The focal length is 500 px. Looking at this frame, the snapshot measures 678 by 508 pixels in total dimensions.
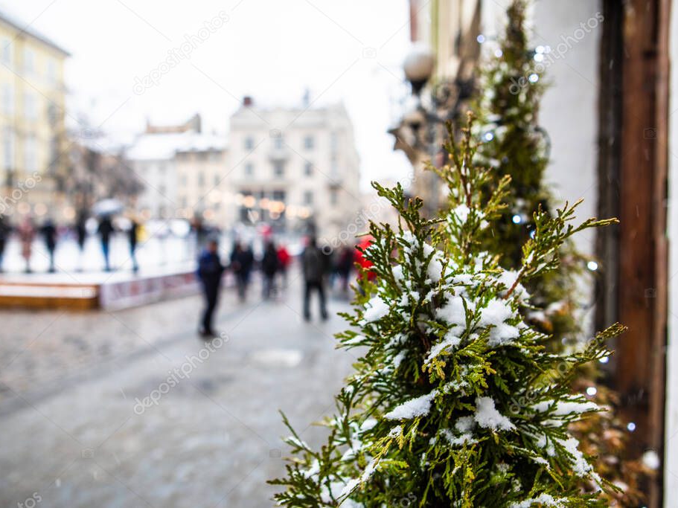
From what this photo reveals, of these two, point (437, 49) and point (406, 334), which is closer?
point (406, 334)

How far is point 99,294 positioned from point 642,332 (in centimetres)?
1197

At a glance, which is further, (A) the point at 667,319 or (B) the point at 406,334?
(A) the point at 667,319

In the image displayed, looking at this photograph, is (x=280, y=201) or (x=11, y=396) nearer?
(x=11, y=396)

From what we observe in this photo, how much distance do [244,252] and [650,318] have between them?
13570 millimetres

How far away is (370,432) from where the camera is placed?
1366mm

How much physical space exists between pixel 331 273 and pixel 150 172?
38.5 m

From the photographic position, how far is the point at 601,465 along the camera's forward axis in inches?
88.1

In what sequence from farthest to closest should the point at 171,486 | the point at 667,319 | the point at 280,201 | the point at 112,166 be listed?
the point at 280,201
the point at 112,166
the point at 171,486
the point at 667,319

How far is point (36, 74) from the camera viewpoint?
3463 centimetres

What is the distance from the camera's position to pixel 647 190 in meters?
4.35

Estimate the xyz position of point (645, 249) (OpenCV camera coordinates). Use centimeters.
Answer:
(266, -4, 438)

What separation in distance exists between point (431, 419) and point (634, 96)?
14.0ft

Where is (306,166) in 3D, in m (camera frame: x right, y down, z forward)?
(-3.88, -10.37, 58.68)

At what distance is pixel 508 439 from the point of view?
1.31 metres

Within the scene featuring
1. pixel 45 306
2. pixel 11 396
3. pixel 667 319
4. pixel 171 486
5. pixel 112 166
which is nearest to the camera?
pixel 667 319

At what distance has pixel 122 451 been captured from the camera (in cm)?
448

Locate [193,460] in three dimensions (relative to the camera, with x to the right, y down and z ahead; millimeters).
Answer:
(-1268, 1797, 4299)

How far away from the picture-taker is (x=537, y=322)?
249 cm

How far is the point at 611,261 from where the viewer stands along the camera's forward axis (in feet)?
15.3

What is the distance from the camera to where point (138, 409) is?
18.0ft

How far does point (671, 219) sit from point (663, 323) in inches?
25.0

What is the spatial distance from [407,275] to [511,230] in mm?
1393
